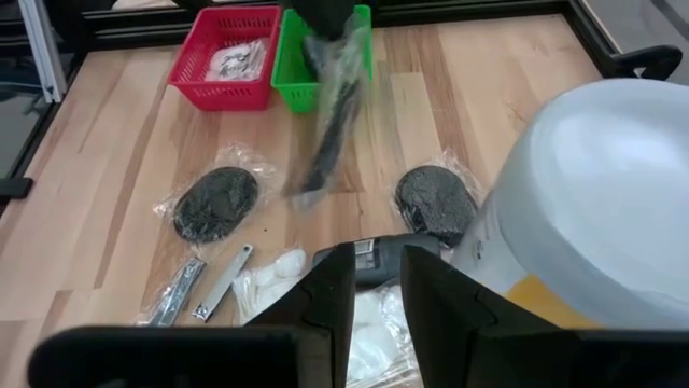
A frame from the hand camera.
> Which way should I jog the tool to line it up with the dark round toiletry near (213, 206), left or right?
Left
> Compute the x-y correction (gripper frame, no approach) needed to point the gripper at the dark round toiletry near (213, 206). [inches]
Left 5.9in; down 3.3in
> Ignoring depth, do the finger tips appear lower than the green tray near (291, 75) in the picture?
Yes
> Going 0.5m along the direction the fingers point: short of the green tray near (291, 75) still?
No
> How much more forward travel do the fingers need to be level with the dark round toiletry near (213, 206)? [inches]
9.6in
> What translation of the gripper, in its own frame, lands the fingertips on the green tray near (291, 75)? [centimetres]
Left 8.2cm; up 4.2cm; forward 37.7cm
